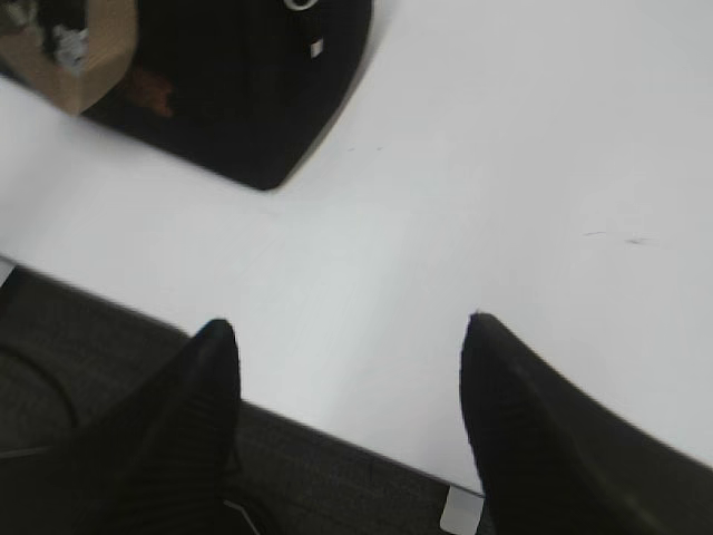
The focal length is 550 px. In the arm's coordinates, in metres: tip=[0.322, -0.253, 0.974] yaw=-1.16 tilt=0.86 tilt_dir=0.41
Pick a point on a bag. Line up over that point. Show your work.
Bag: at (246, 90)
Spot straight below the gripper: (350, 447)
Error right in the image ≈ -0.057 m
Error up in the image ≈ 0.185 m
Image right, in the arm's axes = (cos(yaw), sin(yaw)) = (cos(-1.16), sin(-1.16)) = (0.399, -0.917)
Image up, in the arm's axes = (-sin(yaw), cos(yaw)) = (0.917, 0.399)
Move = error right · image right + error up · image up = -0.057 · (0.399, -0.917) + 0.185 · (0.917, 0.399) = (0.147, 0.126) m
New position = tip + move = (0.322, -0.253) + (0.147, 0.126) = (0.469, -0.127) m
Length of the move = √(0.147² + 0.126²) = 0.194 m
Lined up already (within 0.02 m)? 0.194 ≥ 0.02, so no
